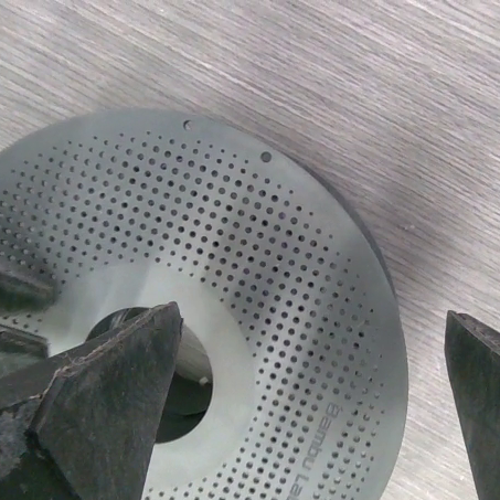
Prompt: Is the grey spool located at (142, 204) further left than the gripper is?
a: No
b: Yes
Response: b: Yes

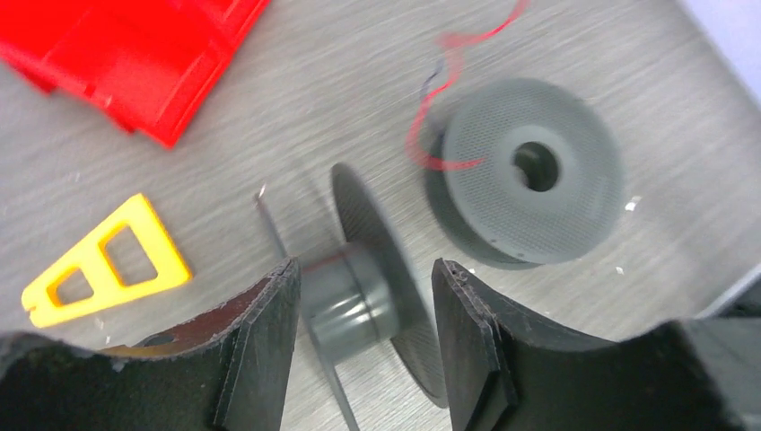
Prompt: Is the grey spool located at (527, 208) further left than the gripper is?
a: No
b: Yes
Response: a: No

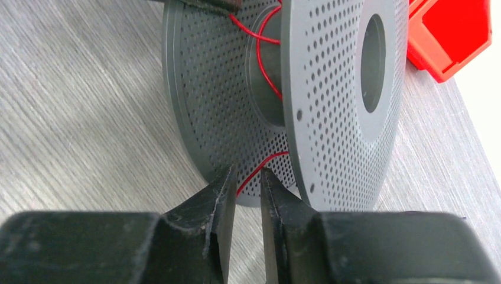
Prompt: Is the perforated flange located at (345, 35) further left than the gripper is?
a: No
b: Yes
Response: a: No

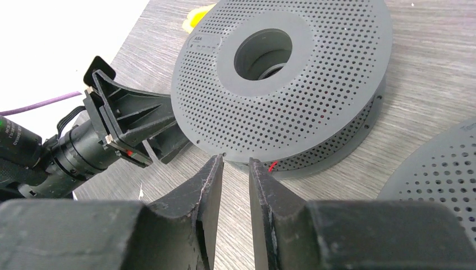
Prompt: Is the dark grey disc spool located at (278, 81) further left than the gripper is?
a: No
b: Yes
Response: a: No

